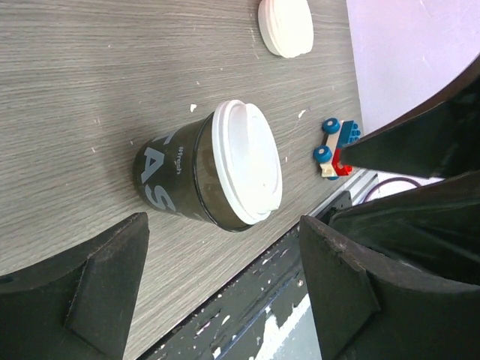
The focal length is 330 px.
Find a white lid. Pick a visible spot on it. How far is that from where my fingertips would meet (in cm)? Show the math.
Where the fingertips would meet: pixel (222, 221), depth ≈ 14.9 cm
White lid: pixel (244, 146), depth ≈ 20.3 cm
Ahead = object depth − fingertip depth = 20.3 − 14.9 = 5.4 cm
Right of the fingertips ≈ 1.3 cm
Down from the fingertips ≈ -4.0 cm
Distance = √(ahead² + right² + down²) = √(5.4² + 1.3² + (-4.0)²) = 6.8 cm
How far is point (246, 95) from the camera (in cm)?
39.7
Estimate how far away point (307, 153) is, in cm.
51.5
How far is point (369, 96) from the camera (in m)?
0.719
